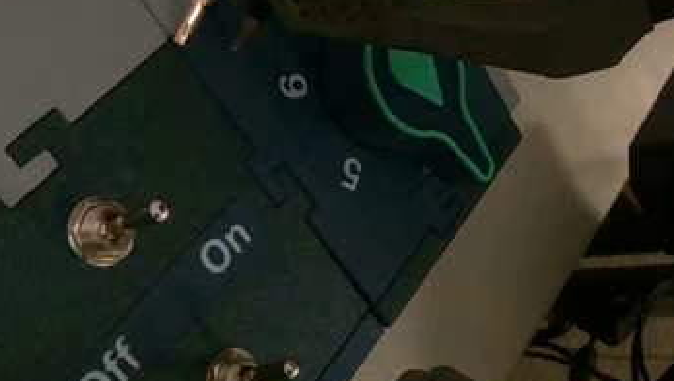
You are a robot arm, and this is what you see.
<question>Does the camera see the spot at pixel (335, 193) at a greater distance than the spot at pixel (115, 323)? (Y/N)</question>
<answer>Y</answer>
<question>Which has the larger distance to the camera, the spot at pixel (478, 166) or the spot at pixel (519, 228)?</question>
<answer>spot at pixel (519, 228)</answer>
<question>Estimate how far from the lens the spot at pixel (131, 14) is. Give it in cm. Round it. Digits only.</question>
<answer>22</answer>
